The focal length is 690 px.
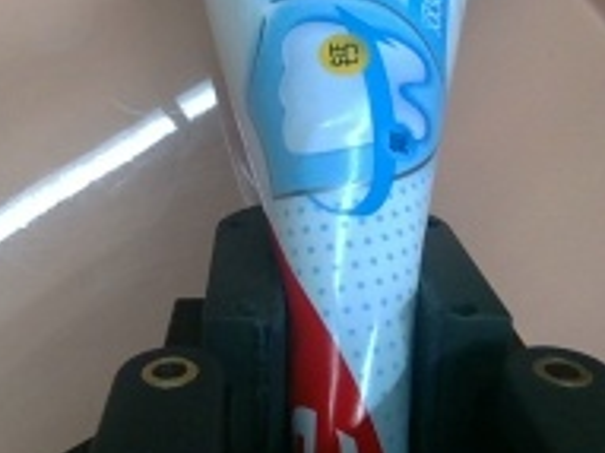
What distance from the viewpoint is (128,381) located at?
0.069m

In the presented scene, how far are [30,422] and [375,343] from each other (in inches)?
2.88

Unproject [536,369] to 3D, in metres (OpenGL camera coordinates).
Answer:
(0.024, -0.015, -0.073)

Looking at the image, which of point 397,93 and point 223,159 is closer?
point 397,93

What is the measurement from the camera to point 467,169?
0.431ft

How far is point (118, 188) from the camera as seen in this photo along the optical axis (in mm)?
128

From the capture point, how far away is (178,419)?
63mm

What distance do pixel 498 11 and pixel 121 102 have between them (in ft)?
0.248

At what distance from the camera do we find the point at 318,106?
80 mm

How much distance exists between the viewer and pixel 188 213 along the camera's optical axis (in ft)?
0.420

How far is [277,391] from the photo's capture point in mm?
80

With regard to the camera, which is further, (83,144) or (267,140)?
(83,144)

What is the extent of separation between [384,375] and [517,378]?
0.050 ft

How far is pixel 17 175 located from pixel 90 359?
0.037 meters

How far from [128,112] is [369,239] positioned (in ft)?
0.226

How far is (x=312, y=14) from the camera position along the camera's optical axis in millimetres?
81

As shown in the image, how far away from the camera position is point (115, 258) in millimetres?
126

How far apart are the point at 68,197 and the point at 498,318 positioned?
0.275 feet

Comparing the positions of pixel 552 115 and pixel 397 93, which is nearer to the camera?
pixel 397 93

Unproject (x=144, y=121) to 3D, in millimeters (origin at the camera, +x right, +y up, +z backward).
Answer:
(-31, 20, -130)

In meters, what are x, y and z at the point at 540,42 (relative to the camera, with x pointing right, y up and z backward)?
(0.046, 0.036, -0.135)
